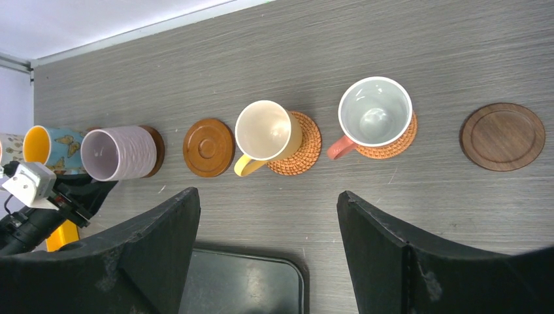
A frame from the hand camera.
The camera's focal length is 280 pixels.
Is the point at (198,82) at a shallower depth than the point at (388,116)? (Y/N)

N

What's the distance from my viewpoint to the point at (332,131)?

17.9 inches

What's the spatial distance between the point at (512,156) and the point at (130,76)?

27.5 inches

